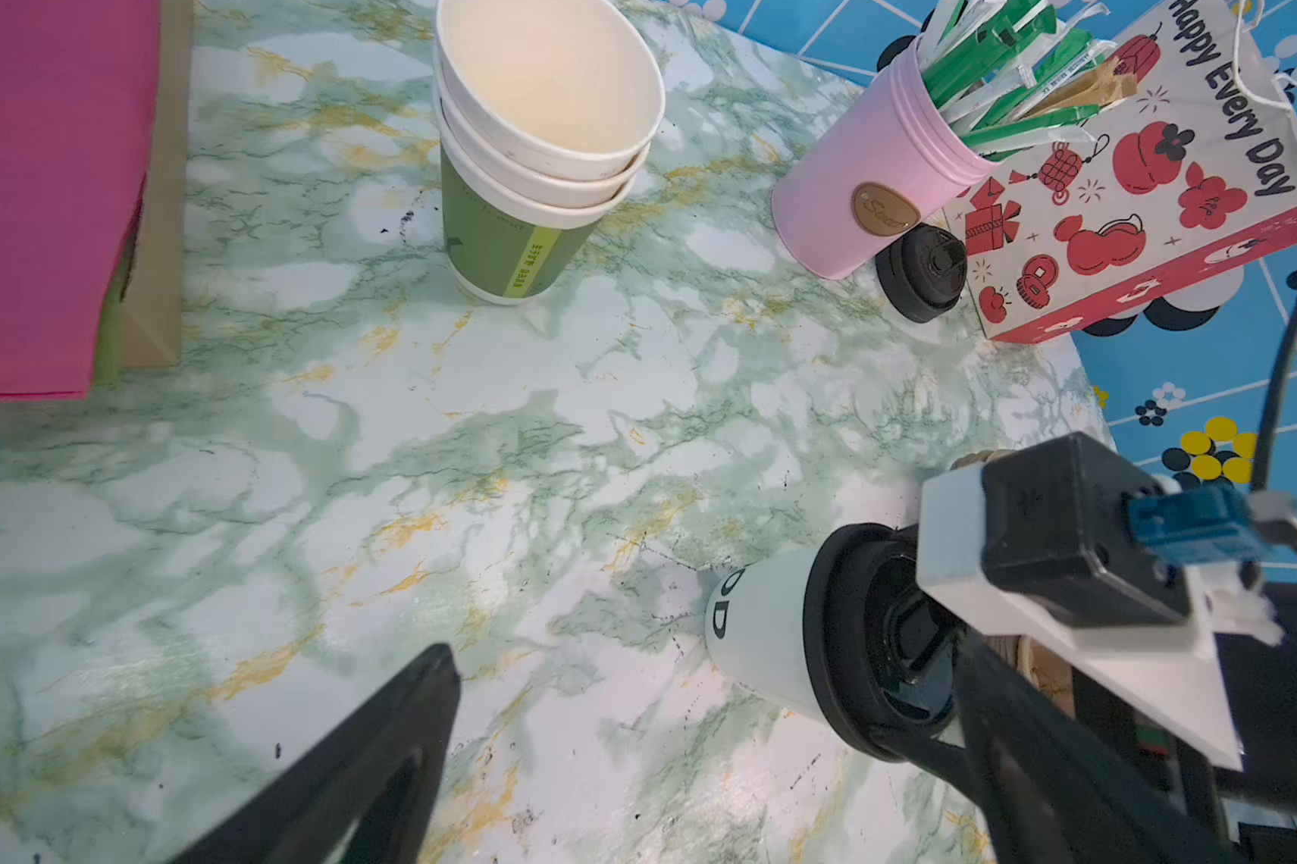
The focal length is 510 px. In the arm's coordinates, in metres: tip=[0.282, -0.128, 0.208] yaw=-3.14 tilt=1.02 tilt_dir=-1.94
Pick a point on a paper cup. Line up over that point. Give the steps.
Paper cup: pixel (513, 240)
Going straight down, the gripper lands at: (491, 652)
Gap right in the image ~ -0.033 m (as if seen from straight overhead; perspective puts the point's pixel right of the landing spot)
Gap up in the image ~ 0.161 m
Image right, in the arm's axes = (cos(yaw), sin(yaw)) = (cos(-3.14), sin(-3.14)) = (-1.000, -0.002)
Image up, in the arm's axes = (-sin(yaw), cos(yaw)) = (0.002, -1.000)
Move = gap right * image right + gap up * image up = -0.033 * (-1.000, -0.002) + 0.161 * (0.002, -1.000) = (0.033, -0.161) m
New position = tip + move = (0.282, -0.128) + (0.033, -0.161) = (0.315, -0.289) m
Length of the move = sqrt(0.033**2 + (-0.161)**2) = 0.164 m
Lined up to begin with (within 0.02 m)? 0.164 >= 0.02, so no
